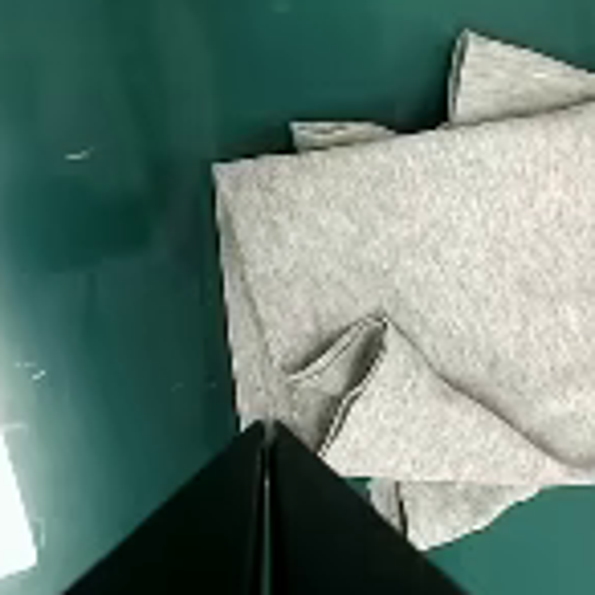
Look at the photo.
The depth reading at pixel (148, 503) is 383 millimeters.
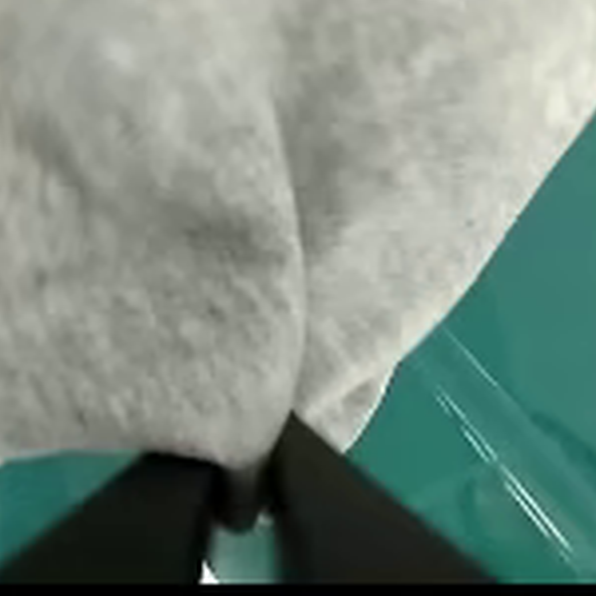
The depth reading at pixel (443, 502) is 303 millimeters.
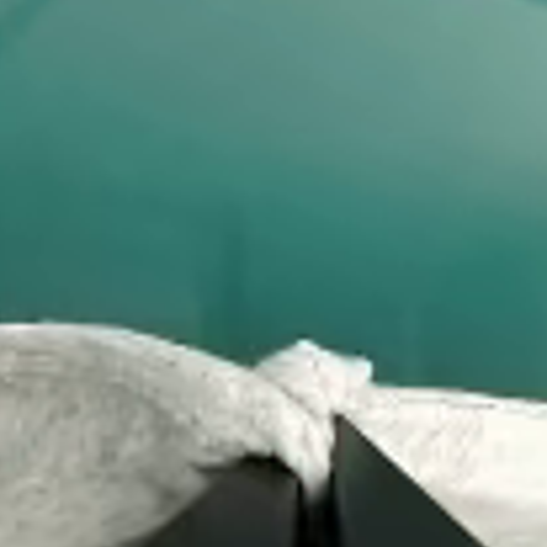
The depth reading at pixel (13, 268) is 347 millimeters.
